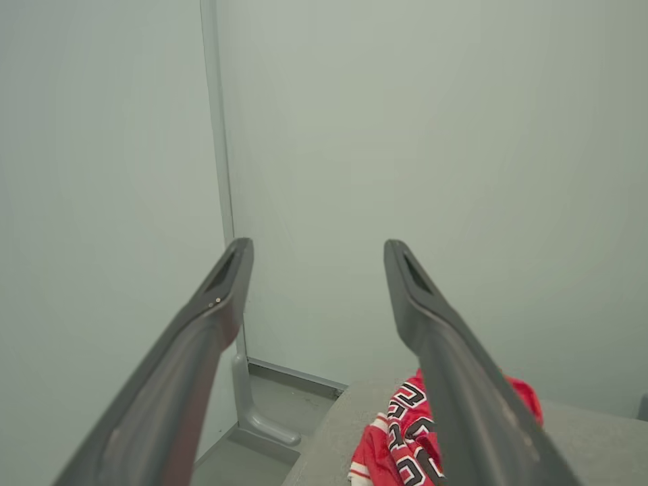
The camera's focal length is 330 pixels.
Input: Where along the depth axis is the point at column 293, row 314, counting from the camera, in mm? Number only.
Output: 903
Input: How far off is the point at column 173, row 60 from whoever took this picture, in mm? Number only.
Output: 520
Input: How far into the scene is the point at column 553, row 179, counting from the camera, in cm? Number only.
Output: 60.4
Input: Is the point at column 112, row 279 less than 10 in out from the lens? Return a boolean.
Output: false
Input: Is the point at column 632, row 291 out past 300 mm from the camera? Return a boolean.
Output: true
